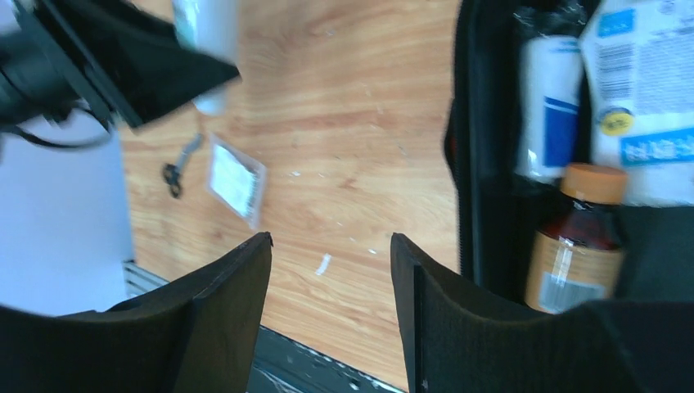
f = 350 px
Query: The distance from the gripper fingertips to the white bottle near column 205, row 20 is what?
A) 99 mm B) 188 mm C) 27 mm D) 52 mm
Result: B
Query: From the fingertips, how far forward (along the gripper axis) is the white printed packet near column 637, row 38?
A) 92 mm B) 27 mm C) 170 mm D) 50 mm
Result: A
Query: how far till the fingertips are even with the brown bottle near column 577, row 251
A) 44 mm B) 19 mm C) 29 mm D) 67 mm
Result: B
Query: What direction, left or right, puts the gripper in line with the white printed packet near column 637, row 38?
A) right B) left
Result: A
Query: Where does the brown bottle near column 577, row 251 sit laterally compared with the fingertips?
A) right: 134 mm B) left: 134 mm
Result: A
